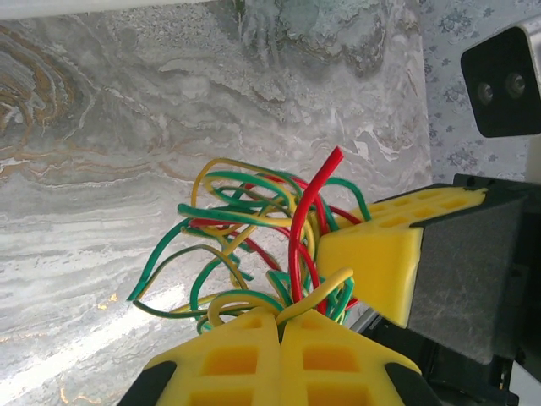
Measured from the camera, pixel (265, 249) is two hundred ninety millimetres away.
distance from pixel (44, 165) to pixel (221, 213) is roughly one hundred eighteen millimetres
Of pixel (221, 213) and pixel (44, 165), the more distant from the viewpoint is pixel (44, 165).
